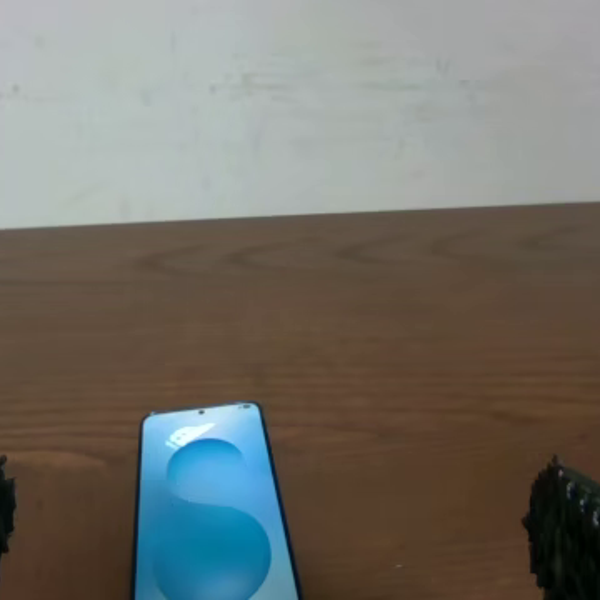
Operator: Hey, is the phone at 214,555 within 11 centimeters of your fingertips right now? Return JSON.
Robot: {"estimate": false}
